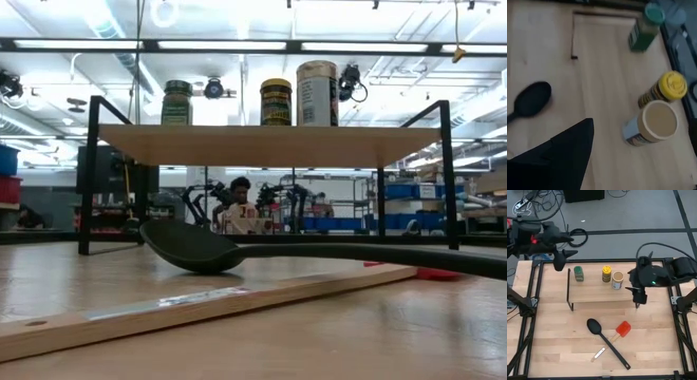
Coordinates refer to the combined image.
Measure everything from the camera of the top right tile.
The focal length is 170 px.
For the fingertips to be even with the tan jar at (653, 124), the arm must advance 123mm.
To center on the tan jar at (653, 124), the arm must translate right.
